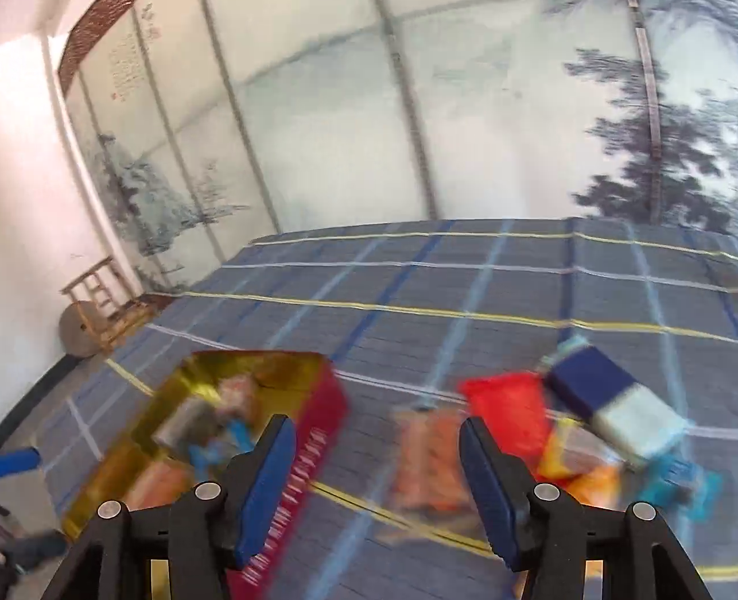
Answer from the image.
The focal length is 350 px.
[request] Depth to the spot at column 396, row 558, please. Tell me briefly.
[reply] About 162 millimetres.
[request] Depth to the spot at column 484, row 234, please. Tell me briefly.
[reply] About 515 millimetres.
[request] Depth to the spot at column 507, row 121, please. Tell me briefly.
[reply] About 583 millimetres.
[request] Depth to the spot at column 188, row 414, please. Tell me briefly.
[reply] About 265 millimetres.
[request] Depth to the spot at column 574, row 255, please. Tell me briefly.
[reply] About 394 millimetres.
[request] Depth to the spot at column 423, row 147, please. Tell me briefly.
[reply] About 701 millimetres.
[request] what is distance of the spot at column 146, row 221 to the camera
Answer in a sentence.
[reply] The camera is 1448 millimetres from the spot at column 146, row 221.
